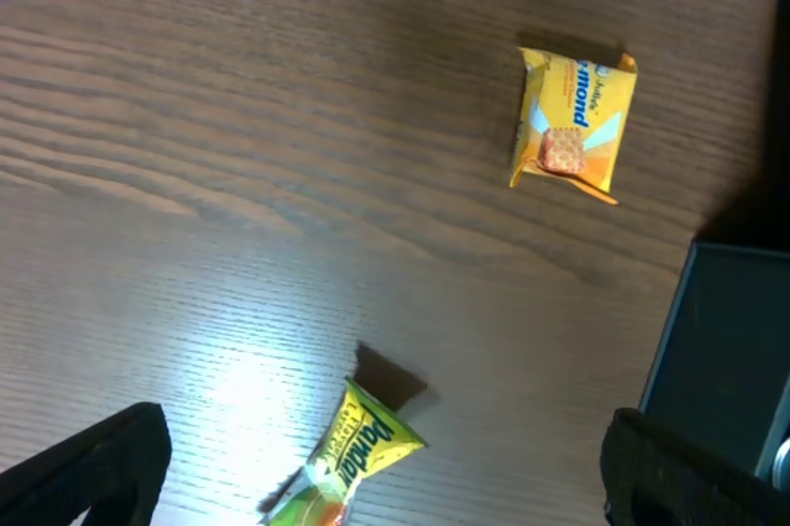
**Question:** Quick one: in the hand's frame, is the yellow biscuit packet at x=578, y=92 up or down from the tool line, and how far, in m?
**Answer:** It's 0.045 m up.

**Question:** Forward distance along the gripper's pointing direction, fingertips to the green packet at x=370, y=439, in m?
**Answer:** That'd be 0.111 m.

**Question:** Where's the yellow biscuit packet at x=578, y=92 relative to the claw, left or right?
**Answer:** The answer is right.

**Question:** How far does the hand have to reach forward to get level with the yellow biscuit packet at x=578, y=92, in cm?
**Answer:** About 17.7 cm along the axis.

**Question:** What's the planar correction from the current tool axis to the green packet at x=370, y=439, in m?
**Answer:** Go 0.005 m left and 0.119 m down.

